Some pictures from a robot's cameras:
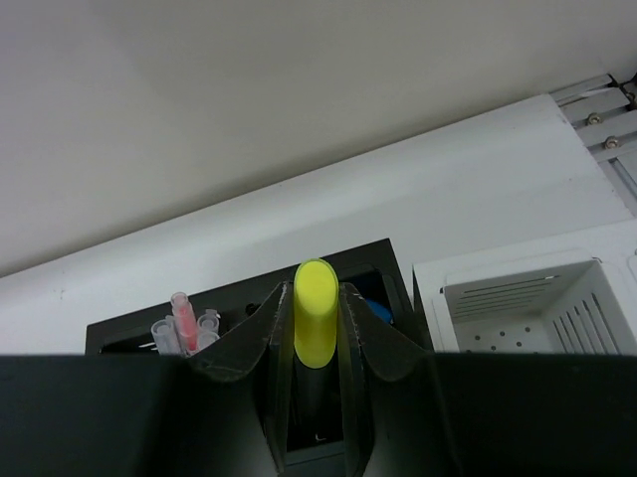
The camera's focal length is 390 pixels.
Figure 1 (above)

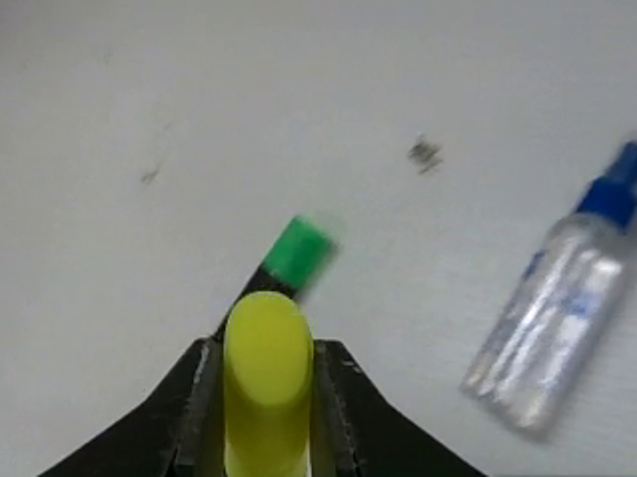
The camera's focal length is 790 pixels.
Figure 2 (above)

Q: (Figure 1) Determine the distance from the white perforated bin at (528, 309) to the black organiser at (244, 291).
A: 19.2 cm
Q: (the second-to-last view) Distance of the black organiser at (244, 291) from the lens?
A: 21.9 cm
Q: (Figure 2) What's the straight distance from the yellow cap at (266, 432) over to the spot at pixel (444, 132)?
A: 30.4 cm
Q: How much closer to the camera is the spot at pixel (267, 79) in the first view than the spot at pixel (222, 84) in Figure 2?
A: 22.2 cm
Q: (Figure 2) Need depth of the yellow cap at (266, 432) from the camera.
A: 13.0 cm
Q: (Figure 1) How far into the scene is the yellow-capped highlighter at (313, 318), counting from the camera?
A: 13.4 cm
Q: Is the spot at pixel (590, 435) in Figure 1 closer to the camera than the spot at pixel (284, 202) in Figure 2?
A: yes
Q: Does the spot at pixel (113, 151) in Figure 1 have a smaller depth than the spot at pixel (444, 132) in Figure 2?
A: yes
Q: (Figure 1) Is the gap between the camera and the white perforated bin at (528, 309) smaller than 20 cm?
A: no
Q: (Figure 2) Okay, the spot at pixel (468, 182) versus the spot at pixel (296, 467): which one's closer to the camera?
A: the spot at pixel (296, 467)
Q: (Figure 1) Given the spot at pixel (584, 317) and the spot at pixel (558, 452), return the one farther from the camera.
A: the spot at pixel (584, 317)
